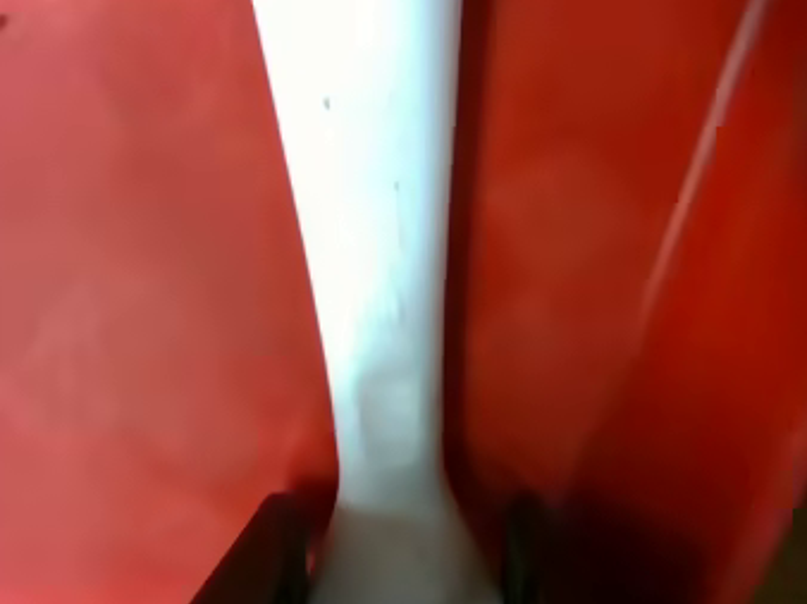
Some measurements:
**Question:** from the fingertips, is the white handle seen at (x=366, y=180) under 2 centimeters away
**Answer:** No.

